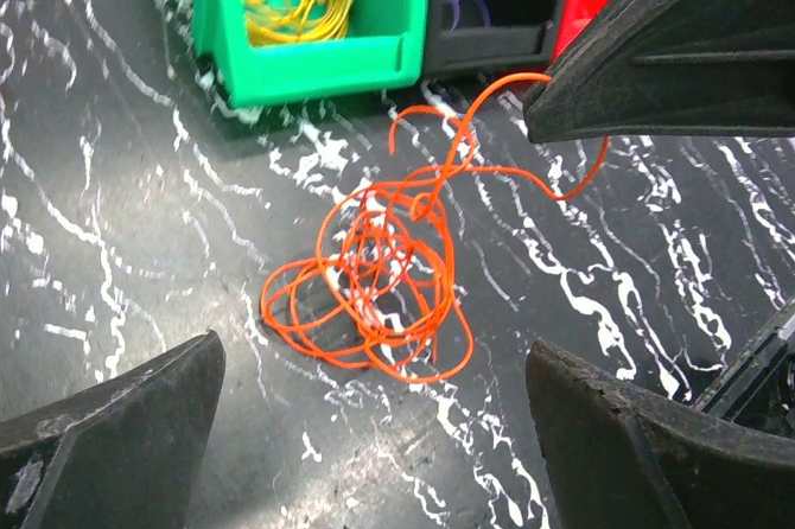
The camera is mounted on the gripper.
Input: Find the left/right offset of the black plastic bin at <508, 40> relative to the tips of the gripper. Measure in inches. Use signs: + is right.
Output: 3.6
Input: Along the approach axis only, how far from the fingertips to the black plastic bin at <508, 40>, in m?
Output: 0.270
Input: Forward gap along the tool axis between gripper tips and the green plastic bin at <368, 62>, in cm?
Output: 20.9
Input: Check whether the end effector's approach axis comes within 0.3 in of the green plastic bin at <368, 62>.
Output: nope
